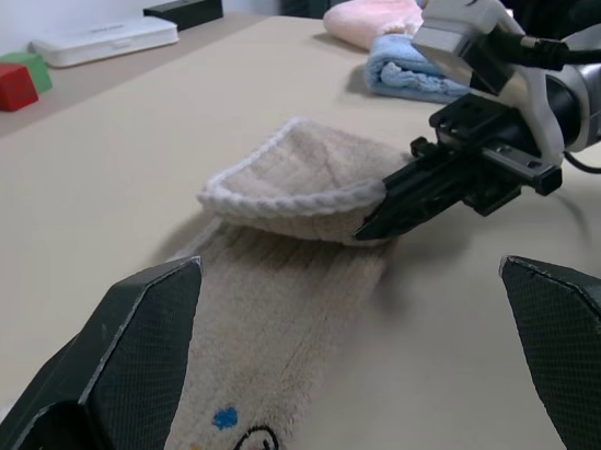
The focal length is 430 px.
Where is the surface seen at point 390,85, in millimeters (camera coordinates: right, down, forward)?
(102, -158, 489)

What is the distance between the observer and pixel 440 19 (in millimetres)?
212

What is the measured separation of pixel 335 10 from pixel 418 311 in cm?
59.5

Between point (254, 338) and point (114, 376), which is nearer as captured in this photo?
point (114, 376)

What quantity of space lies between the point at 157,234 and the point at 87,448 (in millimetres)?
231

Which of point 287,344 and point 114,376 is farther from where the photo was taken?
point 287,344

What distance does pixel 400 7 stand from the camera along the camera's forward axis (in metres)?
0.704

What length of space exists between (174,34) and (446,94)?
17.88 inches

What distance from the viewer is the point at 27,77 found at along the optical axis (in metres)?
0.492

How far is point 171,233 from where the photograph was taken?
0.278m

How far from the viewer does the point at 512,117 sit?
0.226 m

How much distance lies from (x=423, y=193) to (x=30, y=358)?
0.702 ft

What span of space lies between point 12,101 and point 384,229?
1.499ft

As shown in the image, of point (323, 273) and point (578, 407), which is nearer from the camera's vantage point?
point (578, 407)

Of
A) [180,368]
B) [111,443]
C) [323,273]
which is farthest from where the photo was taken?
[323,273]

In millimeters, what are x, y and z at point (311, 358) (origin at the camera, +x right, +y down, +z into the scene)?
(5, 62, 199)

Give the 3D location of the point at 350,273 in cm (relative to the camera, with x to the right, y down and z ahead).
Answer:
(2.9, 2.7, 24.3)

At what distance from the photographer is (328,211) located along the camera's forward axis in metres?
0.237

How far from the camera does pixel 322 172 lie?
294 millimetres

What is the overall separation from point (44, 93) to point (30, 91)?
0.097ft

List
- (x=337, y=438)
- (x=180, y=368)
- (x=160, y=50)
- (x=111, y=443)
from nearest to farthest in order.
(x=111, y=443), (x=180, y=368), (x=337, y=438), (x=160, y=50)

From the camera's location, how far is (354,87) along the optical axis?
51.8 cm

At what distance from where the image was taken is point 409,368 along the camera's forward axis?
19.4cm
